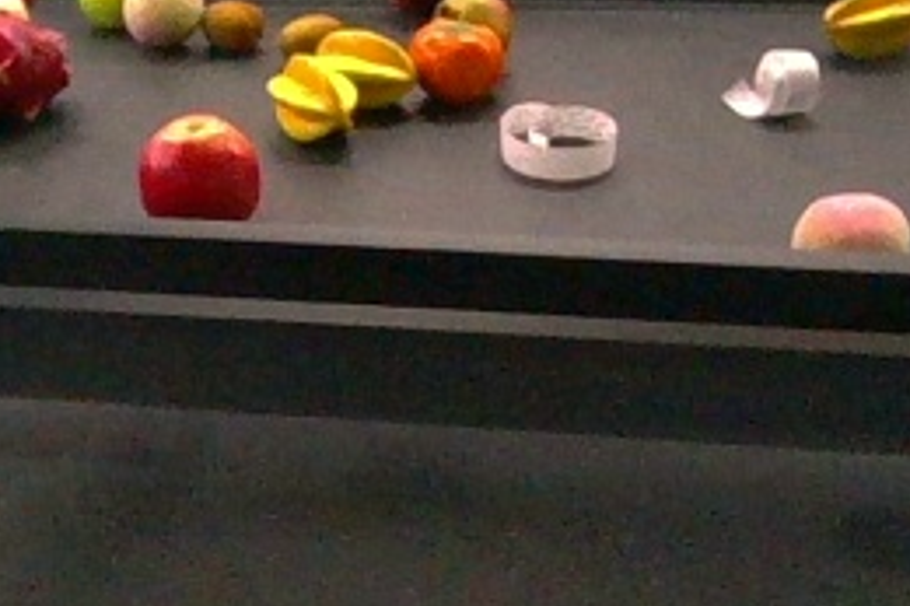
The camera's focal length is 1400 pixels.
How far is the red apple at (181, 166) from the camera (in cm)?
106.7
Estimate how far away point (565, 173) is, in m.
1.155
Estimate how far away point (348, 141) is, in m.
1.219
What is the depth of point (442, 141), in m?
1.215
